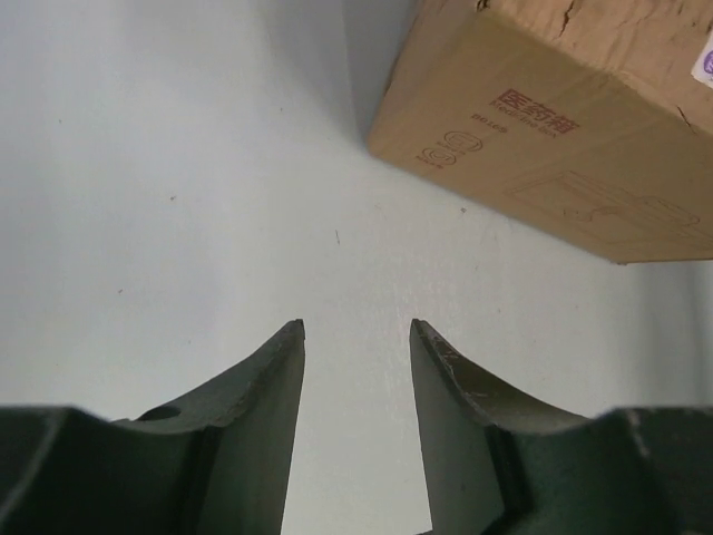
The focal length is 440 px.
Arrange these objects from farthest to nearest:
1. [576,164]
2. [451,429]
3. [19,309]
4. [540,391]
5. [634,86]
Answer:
1. [540,391]
2. [19,309]
3. [576,164]
4. [634,86]
5. [451,429]

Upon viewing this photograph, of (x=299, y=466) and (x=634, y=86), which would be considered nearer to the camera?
(x=634, y=86)

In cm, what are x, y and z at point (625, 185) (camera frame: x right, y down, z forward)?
(14.0, -4.2, 23.3)

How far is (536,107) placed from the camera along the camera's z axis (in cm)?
19.3

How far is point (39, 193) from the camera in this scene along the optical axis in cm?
27.8

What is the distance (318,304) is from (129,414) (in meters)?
0.15

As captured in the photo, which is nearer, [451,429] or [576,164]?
[451,429]

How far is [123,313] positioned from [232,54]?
19.3cm

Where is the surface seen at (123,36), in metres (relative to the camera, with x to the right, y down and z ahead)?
(-0.160, -0.152, 0.291)

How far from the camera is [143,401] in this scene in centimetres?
29.3

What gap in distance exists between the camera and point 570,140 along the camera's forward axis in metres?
0.21

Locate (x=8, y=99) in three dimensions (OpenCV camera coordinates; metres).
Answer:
(-0.225, -0.103, 0.275)

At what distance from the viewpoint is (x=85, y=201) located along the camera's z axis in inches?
11.20

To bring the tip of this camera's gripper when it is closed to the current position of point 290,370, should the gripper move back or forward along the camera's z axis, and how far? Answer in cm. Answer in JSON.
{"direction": "back", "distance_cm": 2.6}

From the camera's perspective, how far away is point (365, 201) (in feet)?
1.08

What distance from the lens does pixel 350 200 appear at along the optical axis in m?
0.33

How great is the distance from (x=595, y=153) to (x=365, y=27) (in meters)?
0.20

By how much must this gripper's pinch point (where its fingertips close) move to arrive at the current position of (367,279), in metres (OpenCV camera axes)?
(0.005, -0.007, 0.179)

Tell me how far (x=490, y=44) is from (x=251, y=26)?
0.21 metres

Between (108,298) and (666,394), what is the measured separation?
1.542ft

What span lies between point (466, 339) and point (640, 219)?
0.15 m

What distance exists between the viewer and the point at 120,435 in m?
0.04

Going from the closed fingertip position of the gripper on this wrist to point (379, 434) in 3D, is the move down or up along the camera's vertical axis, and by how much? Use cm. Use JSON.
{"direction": "down", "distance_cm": 11.1}

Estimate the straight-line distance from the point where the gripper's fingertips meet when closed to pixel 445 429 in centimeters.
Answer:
6.4

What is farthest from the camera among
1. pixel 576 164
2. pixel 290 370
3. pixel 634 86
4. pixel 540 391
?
pixel 540 391

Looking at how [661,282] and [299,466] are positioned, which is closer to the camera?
[299,466]

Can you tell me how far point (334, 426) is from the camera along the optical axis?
32.2cm
